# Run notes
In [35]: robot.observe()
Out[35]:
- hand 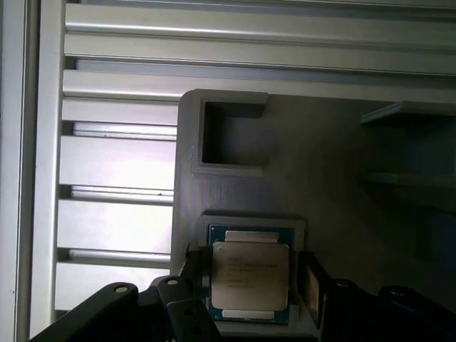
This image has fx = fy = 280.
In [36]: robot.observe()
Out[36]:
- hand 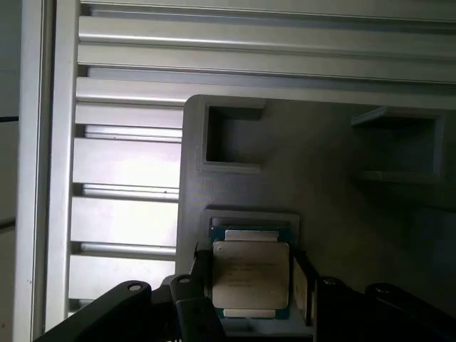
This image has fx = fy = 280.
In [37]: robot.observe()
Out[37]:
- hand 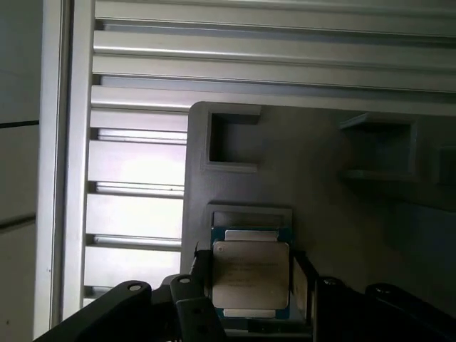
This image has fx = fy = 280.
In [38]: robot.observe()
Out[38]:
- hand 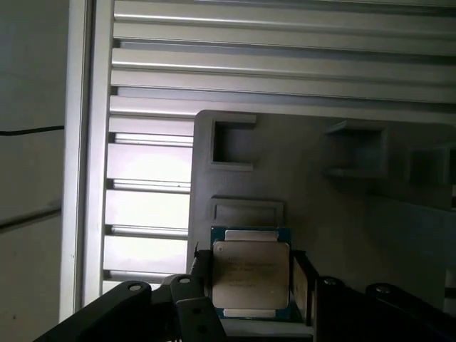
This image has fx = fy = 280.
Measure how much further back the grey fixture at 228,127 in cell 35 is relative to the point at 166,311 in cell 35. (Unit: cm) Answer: Around 7.7 centimetres
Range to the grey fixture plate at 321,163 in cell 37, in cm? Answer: Around 19.9 centimetres
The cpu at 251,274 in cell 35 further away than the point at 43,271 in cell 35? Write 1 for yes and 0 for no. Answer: 0
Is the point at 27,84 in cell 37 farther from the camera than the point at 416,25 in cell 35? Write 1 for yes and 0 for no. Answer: 1
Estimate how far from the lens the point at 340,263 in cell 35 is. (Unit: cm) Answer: Around 16.7 centimetres
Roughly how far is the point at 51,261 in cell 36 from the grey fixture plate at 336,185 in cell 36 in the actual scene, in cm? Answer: Around 19.6 centimetres
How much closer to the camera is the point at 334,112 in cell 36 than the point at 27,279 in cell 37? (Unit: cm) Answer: 86.4 centimetres
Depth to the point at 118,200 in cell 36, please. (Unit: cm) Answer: Around 18.8 centimetres
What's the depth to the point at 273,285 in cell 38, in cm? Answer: Around 15.4 centimetres
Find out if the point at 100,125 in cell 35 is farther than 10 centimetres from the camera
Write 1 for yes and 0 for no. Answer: 1
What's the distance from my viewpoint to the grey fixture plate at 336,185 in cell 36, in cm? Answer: Around 18.0 centimetres
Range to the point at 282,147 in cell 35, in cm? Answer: Around 16.5 centimetres
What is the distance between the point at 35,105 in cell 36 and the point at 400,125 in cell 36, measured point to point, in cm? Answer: Around 22.8 centimetres
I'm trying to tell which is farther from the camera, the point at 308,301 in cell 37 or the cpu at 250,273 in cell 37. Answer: The cpu at 250,273 in cell 37
